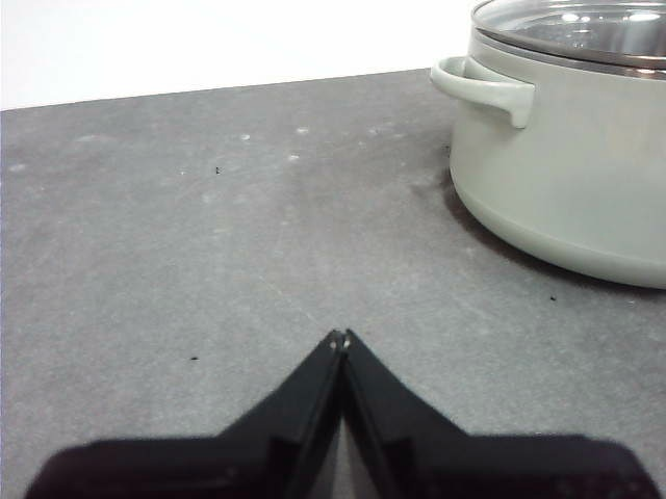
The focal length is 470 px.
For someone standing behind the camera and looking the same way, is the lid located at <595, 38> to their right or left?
Right.

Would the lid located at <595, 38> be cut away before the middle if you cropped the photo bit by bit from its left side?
No.

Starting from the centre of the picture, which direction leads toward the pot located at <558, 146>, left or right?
Right.

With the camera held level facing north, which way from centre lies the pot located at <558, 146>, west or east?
East.

